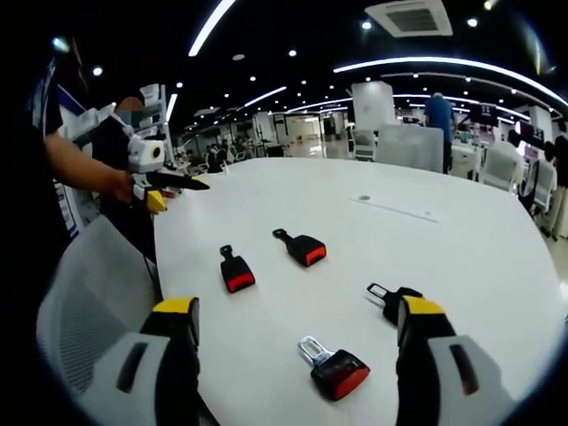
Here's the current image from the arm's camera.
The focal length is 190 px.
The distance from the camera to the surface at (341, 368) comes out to 13.1 cm.
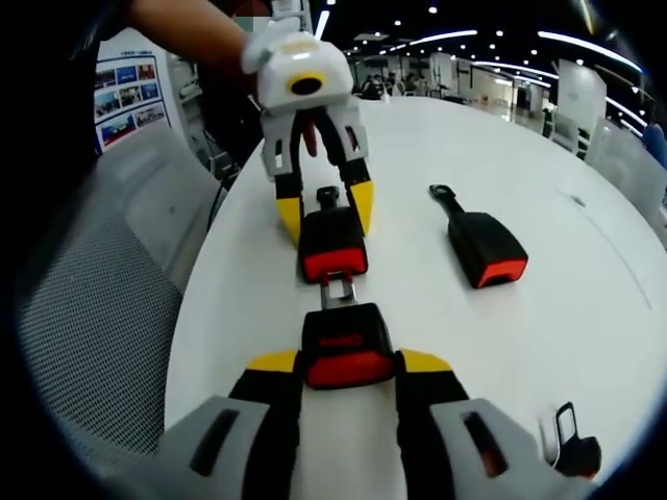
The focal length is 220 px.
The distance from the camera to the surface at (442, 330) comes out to 12.8 cm.
